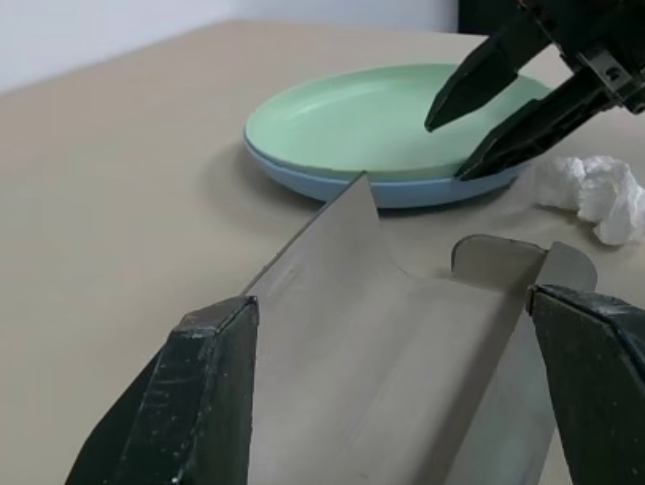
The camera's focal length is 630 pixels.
Operator: How far from the light blue plate at (420, 194) is the point at (537, 218)? Use cm. Leave out the unit.
Robot: 6.4
Operator: The light blue plate at (420, 194) — depth? Use cm. Leave out the unit.
Robot: 32.8
Operator: How far off is the point at (582, 387) from whoever took this picture? Use cm. Leave out the unit.
Robot: 8.3
Operator: The point at (467, 342) and the point at (556, 100): which of them is farther from the lens?
Robot: point at (556, 100)
Operator: What's the depth of the point at (515, 220) in this frame? Use cm. Leave out the unit.
Robot: 32.9
Operator: camera to the point at (353, 97) distance pls
Use cm. Leave out the unit.
Robot: 50.0
Operator: Could you tell me how far apart the point at (515, 220) and the point at (467, 342) really are? Use cm. Leave out the unit.
Robot: 10.3
Operator: What's the distance from my viewpoint to the point at (537, 218)? Use cm. Leave out the unit.
Robot: 32.9
